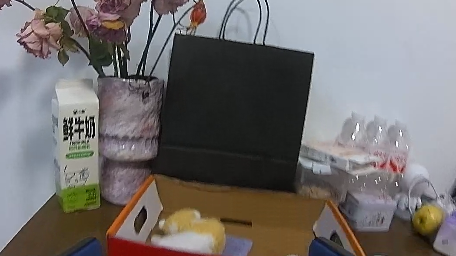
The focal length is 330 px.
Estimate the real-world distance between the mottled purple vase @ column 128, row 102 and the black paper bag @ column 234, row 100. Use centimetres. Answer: 18.3
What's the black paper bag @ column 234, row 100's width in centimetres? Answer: 24.9
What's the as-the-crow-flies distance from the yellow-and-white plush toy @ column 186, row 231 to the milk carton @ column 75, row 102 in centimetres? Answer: 28.0
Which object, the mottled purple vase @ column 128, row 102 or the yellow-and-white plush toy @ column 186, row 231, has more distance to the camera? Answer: mottled purple vase
